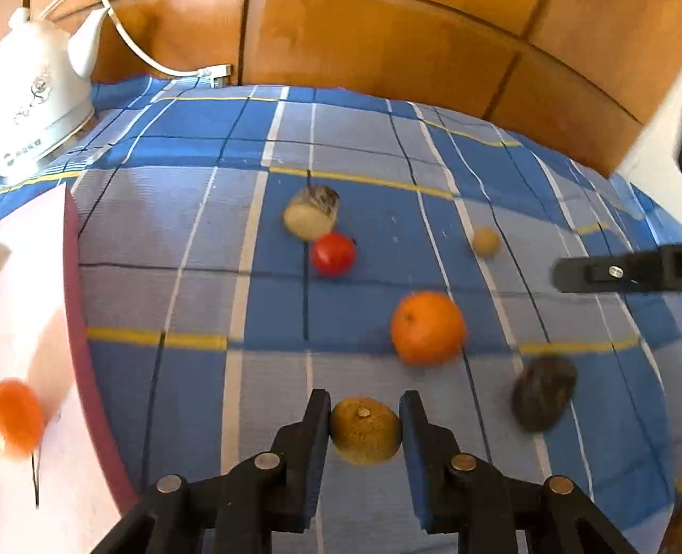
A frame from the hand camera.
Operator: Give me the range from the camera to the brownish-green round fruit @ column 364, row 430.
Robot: 10.0 cm
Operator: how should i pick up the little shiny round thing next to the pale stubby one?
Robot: gently, so it doesn't get squashed
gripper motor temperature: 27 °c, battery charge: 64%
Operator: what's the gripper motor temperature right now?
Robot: 27 °c
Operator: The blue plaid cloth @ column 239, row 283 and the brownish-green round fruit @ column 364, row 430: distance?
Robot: 11.6 cm
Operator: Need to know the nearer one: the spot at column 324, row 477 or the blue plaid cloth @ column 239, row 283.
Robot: the spot at column 324, row 477
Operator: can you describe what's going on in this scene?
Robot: a gripper has a small round brownish item between its fingers above a table covered with a plaid cloth. several other fruit or vegetable-like items are scattered around, and there's a tray on the left with an orange item on it. a kettle sits at the back near a tiled wall.
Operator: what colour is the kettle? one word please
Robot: white
